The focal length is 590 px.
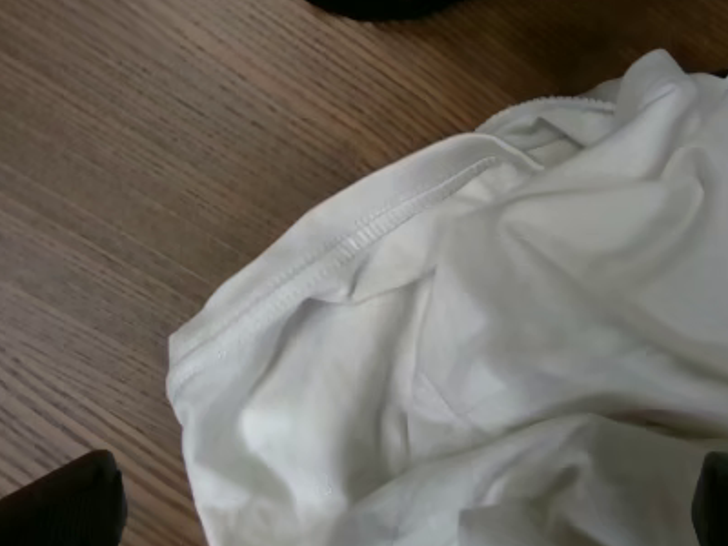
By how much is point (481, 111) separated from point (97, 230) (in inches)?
5.27

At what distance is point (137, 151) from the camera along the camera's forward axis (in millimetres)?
200

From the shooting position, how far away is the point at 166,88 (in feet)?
0.642

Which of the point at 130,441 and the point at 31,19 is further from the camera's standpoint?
the point at 130,441

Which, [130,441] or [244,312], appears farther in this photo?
[130,441]

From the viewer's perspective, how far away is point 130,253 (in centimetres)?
20.7

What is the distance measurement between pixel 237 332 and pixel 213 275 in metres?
0.026

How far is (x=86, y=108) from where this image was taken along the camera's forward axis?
0.653 ft

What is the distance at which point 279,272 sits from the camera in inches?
7.38

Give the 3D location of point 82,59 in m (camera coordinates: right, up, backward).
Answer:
(-0.089, 0.069, -0.196)

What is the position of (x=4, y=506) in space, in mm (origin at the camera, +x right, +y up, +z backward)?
(-44, -29, -76)

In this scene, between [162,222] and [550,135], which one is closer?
[550,135]

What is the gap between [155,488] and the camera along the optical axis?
0.732ft

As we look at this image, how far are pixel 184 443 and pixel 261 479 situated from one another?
0.028 m

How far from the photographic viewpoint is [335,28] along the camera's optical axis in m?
0.187

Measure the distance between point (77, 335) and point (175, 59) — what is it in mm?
101

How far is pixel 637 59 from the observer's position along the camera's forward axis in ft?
0.593

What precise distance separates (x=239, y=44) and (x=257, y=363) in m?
0.102

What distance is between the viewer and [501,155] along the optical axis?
179 millimetres

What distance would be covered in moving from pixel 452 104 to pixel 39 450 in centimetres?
19.2

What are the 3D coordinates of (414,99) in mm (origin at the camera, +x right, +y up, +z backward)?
(16, 56, -189)
